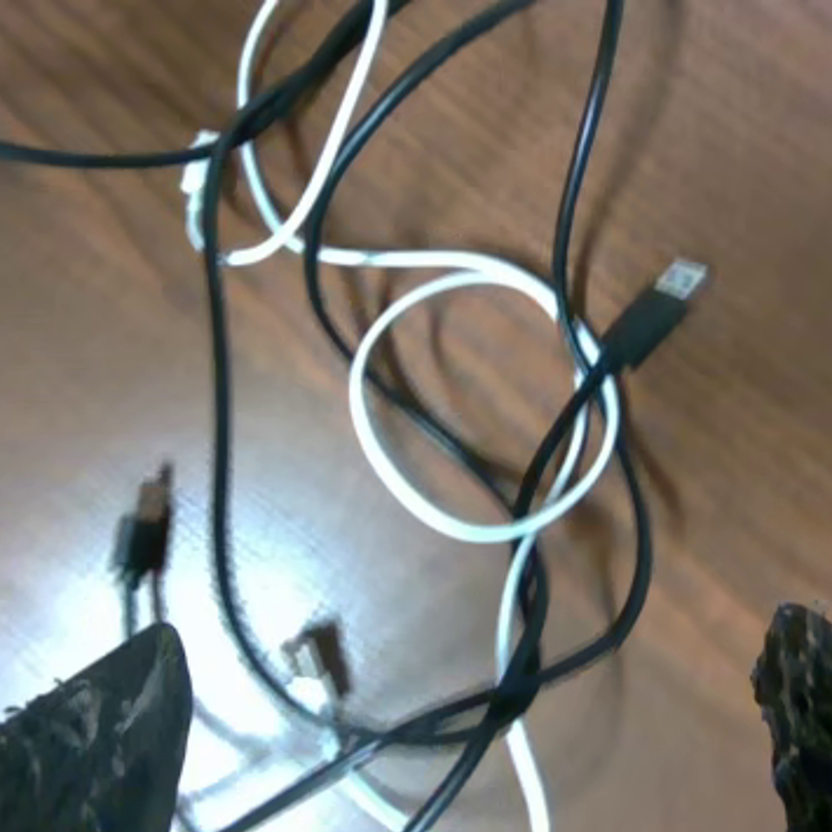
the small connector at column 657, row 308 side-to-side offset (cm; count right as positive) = +6.4
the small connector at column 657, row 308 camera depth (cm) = 24.3
